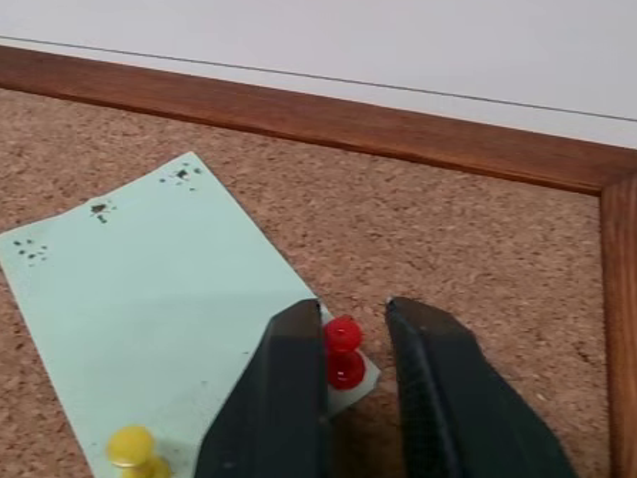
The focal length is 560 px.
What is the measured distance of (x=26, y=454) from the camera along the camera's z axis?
0.294 feet

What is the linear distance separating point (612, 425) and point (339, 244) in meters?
0.061

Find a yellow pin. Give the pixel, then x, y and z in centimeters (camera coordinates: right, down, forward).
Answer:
(141, 461), at (-2.6, 3.3, 8.0)

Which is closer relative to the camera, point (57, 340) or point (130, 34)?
point (57, 340)

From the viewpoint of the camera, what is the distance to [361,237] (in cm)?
12.4

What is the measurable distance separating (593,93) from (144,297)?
0.156 meters

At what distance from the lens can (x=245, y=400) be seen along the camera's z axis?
0.071m

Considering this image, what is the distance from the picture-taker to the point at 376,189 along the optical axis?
0.443 ft

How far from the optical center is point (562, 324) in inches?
4.32

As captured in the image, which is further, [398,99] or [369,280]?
[398,99]

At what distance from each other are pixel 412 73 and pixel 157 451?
5.80 inches

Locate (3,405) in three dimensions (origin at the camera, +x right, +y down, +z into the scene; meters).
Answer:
(-0.056, 0.030, 0.095)

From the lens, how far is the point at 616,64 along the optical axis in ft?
0.648

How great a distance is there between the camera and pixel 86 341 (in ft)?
0.342

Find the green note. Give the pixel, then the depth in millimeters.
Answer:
(170, 331), 106 millimeters

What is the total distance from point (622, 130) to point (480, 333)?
10.2 centimetres

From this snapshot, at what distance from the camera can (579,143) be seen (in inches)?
5.68

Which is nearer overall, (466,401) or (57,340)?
(466,401)

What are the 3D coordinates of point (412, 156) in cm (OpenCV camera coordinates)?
(2.3, -2.0, 14.1)

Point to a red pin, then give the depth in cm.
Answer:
(341, 346), 9.3 cm
